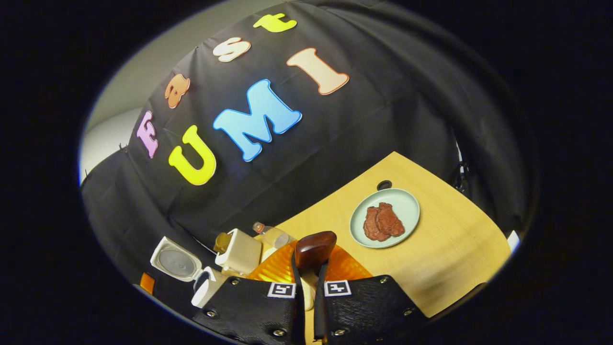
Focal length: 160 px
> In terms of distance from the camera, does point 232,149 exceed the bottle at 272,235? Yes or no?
yes
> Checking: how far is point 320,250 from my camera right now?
around 0.090 meters
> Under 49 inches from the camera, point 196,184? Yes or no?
yes
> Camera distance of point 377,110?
around 0.554 meters
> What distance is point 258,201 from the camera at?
around 0.739 meters
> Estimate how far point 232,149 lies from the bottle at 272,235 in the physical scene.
around 0.491 meters
